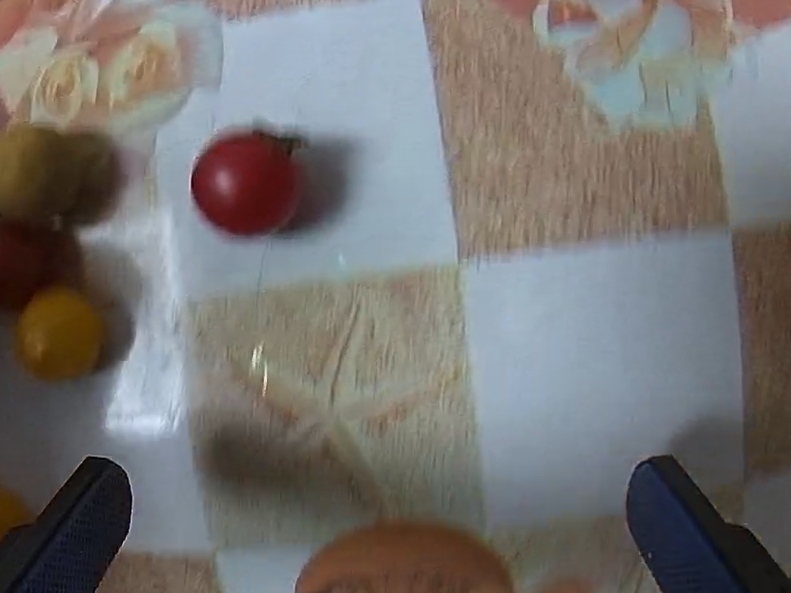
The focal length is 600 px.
- How much is the width of the lone red tomato? Tell me briefly.
- 0.9 in, roughly.
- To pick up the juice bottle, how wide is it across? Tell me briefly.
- I can't spot any juice bottle.
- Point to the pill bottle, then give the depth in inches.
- I can't see the pill bottle here.
